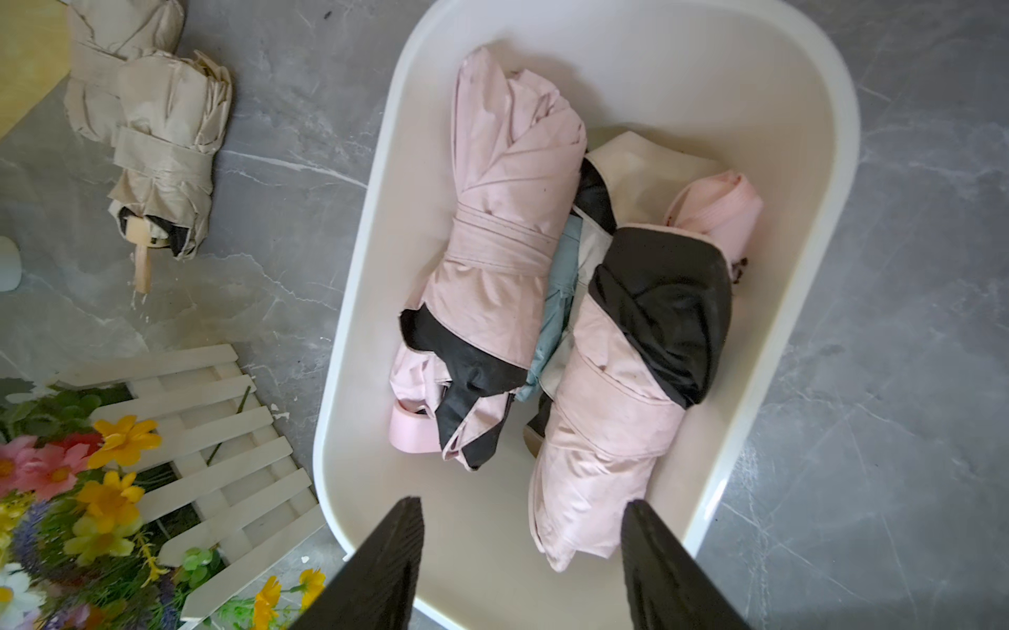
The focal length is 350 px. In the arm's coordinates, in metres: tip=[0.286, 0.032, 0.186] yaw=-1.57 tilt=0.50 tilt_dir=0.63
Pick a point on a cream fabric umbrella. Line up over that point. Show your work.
Cream fabric umbrella: pixel (173, 93)
Going straight down, the gripper lands at: (562, 429)
Error right in the image ≈ -0.354 m
Error up in the image ≈ 0.214 m
Image right, in the arm's axes = (cos(yaw), sin(yaw)) = (cos(-1.57), sin(-1.57)) = (0.001, -1.000)
Image up, in the arm's axes = (-sin(yaw), cos(yaw)) = (1.000, 0.001)
Move = error right × image right + error up × image up = -0.354 × (0.001, -1.000) + 0.214 × (1.000, 0.001) = (0.214, 0.354) m
New position = tip + move = (0.286, 0.032) + (0.214, 0.354) = (0.500, 0.386) m
Length of the move = √(0.214² + 0.354²) = 0.414 m
Lined up before the move (within 0.02 m)? 0.414 ≥ 0.02, so no
